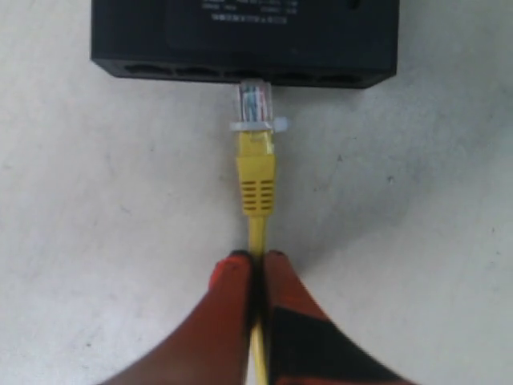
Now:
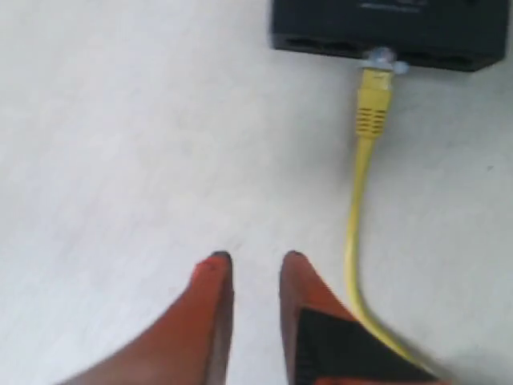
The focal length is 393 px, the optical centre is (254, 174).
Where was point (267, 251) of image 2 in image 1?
[143, 328]
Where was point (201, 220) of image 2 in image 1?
[47, 304]
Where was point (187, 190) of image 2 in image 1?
[20, 267]
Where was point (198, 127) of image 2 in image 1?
[22, 181]
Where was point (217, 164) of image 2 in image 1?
[57, 227]
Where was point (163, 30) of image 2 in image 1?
out of view
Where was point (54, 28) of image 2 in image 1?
out of view
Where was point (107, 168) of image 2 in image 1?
out of view
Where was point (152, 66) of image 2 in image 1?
out of view
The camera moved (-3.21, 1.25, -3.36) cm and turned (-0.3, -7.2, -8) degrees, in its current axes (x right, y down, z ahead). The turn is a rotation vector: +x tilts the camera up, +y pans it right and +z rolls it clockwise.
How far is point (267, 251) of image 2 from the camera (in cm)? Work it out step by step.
Same point in image 1: (143, 328)
Lens distortion: small
Without the rotation = (143, 328) rotated by (0.3, 7.2, 8) degrees = (175, 308)
Shift in x = 175 − 267 = -92 px
Pixels from centre = 175 − 254 = -79 px
Depth = (focal length × move right − pixels from centre × move ahead) / shift = (393 × (-3.21) − (-79) × (-3.36)) / (-92) = (-1261.53 − 265.44) / (-92) = -1526.97 / (-92) = 16.6 cm
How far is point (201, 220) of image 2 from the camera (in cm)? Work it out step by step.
Same point in image 1: (47, 304)
Lens distortion: small
Without the rotation = (47, 304) rotated by (0.3, 7.2, 8) degrees = (92, 269)
Shift in x = 92 − 201 = -109 px
Pixels from centre = 92 − 254 = -162 px
Depth = (focal length × move right − pixels from centre × move ahead) / shift = (393 × (-3.21) − (-162) × (-3.36)) / (-109) = (-1261.53 − 544.32) / (-109) = -1805.85 / (-109) = 16.6 cm
